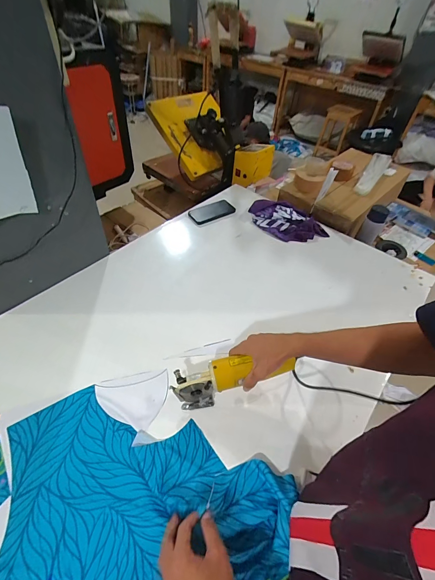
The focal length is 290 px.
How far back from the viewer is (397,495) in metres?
0.263

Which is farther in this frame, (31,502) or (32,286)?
(32,286)

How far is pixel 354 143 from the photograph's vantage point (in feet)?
7.940

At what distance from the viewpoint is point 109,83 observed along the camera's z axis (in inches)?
39.85

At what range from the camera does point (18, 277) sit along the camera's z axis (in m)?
0.711

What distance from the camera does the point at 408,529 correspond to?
0.741ft

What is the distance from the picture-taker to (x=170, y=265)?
0.942 m

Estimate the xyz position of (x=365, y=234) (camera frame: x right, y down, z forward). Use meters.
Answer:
(0.497, -0.187, 0.971)

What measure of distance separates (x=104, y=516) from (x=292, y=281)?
751 mm

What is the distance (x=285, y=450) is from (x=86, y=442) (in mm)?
374

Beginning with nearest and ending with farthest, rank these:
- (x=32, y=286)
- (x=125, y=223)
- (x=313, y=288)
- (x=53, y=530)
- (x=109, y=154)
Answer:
(x=53, y=530)
(x=32, y=286)
(x=313, y=288)
(x=109, y=154)
(x=125, y=223)

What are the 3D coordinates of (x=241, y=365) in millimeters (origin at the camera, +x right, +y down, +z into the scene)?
(47, 144, 556)

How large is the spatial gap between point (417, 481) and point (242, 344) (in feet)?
1.133

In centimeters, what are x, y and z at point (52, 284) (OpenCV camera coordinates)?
(-44.4, -1.5, 78.1)

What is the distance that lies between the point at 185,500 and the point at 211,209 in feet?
2.841

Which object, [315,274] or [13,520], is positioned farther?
[315,274]

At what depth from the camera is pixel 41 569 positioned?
423 millimetres

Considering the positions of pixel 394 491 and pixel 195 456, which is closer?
pixel 394 491

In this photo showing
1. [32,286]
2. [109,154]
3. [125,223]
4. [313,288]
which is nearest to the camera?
[32,286]

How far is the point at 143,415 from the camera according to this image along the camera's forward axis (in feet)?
1.898

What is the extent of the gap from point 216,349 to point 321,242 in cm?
53.9

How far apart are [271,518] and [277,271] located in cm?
65.7

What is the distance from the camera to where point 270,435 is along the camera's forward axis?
0.572 meters
